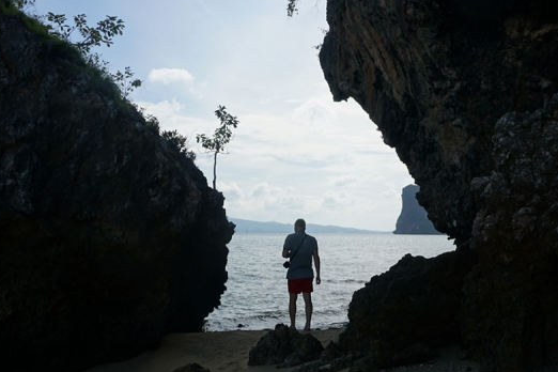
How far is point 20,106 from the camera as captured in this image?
8.80 meters

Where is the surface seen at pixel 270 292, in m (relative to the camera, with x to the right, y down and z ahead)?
(-0.33, 4.74, 22.65)

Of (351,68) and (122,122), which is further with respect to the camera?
(351,68)

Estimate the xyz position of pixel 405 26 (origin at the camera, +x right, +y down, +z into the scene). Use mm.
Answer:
(2354, -2956, 9382)

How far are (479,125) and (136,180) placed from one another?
21.1 feet

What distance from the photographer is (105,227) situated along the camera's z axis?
353 inches

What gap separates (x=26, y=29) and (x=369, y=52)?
22.8 ft

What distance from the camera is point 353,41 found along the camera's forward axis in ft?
39.8

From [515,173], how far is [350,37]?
7.08m

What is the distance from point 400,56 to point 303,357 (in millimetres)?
6197

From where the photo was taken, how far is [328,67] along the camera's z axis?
1527 centimetres

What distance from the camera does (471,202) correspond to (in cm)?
1004

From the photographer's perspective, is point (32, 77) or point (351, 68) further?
point (351, 68)

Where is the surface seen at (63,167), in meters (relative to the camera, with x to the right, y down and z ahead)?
(-3.64, -0.31, 8.91)

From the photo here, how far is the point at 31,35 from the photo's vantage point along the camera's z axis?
926 cm

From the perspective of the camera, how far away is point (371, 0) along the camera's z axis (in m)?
10.1

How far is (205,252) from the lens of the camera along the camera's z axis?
41.3ft

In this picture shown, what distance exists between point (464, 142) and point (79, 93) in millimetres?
7234

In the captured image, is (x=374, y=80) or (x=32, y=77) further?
(x=374, y=80)

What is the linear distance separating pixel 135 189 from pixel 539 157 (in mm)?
6630

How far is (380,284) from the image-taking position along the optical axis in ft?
25.9
